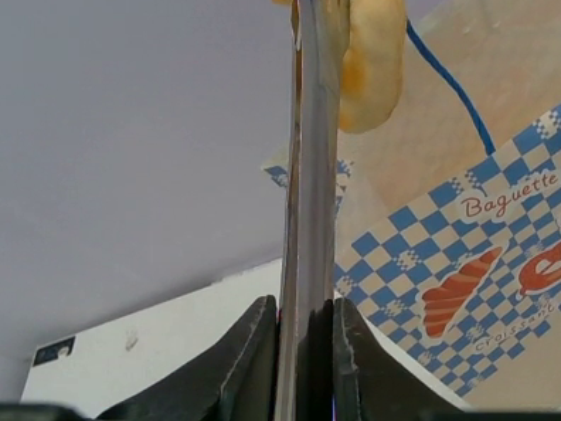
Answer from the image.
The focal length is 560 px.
- How much further away from here is the spot at pixel x=546, y=50 than the spot at pixel x=421, y=37?
- 5.7cm.
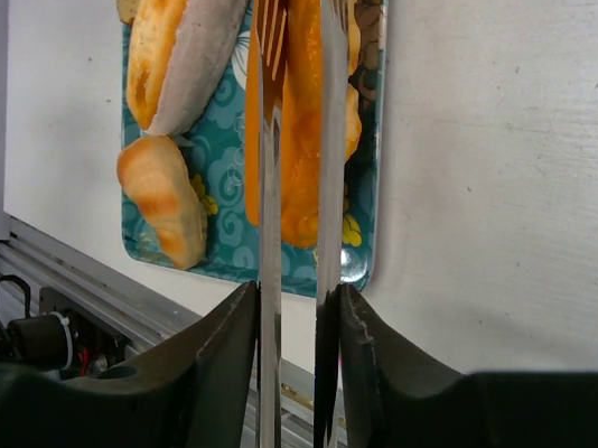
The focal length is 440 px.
- How much further away from here is the spot at pixel x=86, y=104 than the spot at pixel x=517, y=102?
- 28.2cm.
